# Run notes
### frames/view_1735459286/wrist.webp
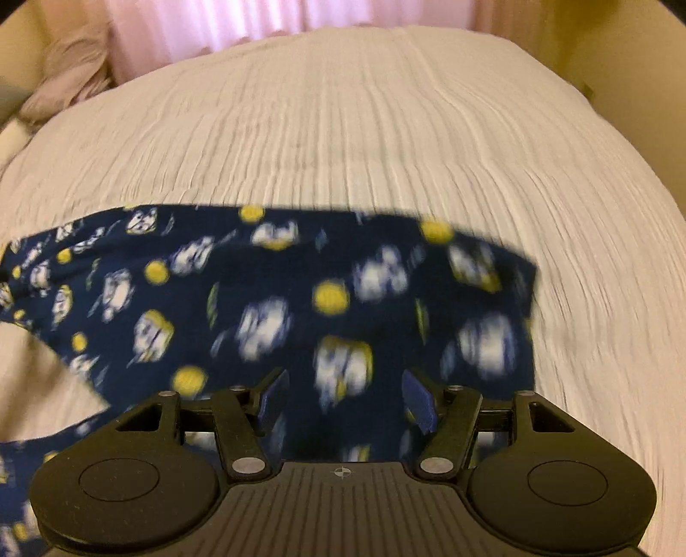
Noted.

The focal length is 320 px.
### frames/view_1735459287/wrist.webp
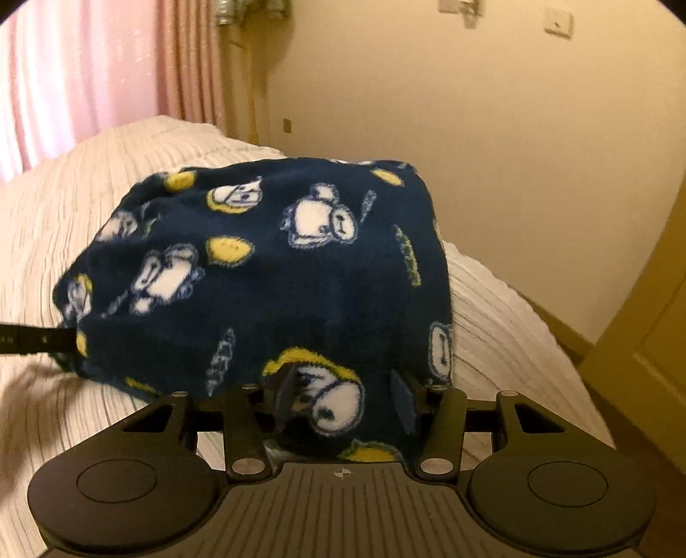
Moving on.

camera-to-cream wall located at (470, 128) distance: 88.8 centimetres
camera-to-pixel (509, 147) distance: 82.4 centimetres
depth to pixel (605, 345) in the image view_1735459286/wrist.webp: 22.5 centimetres
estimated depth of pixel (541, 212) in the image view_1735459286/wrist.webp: 30.0 centimetres
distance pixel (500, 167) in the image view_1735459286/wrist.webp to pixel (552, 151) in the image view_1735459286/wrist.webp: 11.9 centimetres
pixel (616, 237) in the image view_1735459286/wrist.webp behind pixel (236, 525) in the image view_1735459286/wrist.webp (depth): 24.0 centimetres
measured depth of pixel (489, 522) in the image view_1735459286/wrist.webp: 4.1 centimetres
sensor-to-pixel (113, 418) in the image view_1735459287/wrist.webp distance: 15.3 centimetres
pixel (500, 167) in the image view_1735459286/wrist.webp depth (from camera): 33.8 centimetres
